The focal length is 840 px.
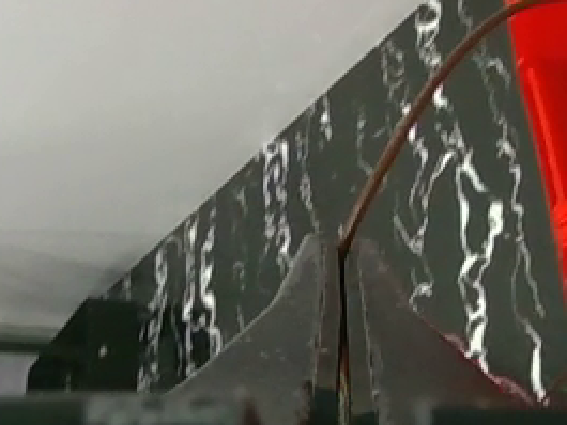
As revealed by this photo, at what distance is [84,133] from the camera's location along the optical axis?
719mm

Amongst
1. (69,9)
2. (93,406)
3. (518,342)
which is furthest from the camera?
(69,9)

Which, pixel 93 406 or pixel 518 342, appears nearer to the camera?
pixel 93 406

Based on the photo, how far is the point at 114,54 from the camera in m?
0.622

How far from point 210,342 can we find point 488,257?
358 mm

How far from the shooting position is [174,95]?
676mm

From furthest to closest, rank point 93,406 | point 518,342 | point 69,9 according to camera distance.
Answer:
1. point 69,9
2. point 518,342
3. point 93,406

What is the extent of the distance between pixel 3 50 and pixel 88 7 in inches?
3.13

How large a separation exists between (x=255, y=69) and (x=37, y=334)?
62.8 centimetres

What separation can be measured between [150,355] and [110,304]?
0.068 m

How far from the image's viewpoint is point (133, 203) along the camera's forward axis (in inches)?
33.20

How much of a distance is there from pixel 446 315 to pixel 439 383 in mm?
445

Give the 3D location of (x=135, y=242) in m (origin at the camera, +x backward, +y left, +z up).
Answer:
(-0.923, 0.157, -0.031)

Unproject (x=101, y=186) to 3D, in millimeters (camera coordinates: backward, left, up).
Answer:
(-805, 170, 25)

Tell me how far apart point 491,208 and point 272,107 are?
0.261m

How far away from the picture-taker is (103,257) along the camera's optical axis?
3.119 feet

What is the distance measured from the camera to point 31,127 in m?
0.702

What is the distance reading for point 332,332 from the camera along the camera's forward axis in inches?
3.96

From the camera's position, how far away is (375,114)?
62.2 cm

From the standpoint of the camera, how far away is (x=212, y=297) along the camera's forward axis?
797 millimetres

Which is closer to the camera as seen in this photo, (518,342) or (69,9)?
(518,342)

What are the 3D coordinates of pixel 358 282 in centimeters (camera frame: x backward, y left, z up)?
(-11.9, -1.1, -1.0)
